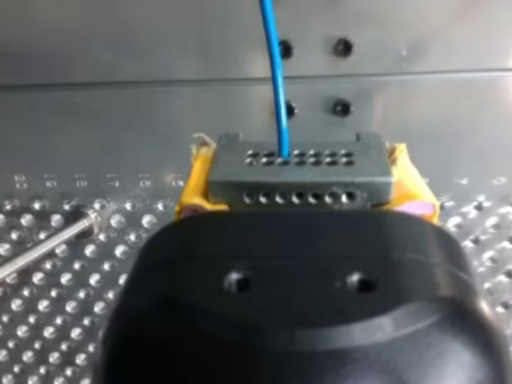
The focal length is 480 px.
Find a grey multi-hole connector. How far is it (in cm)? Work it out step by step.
Location: (333, 175)
Edge pixels: (212, 170), (389, 170)
Apparent size = 389 - 212 = 177 px
Actual size: about 4.2 cm
Depth = focal length * actual size / apparent size = 480 * 4.2 / 177 = 11.4 cm
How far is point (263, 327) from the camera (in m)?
0.07
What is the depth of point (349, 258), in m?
0.08
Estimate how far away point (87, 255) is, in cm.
30.5
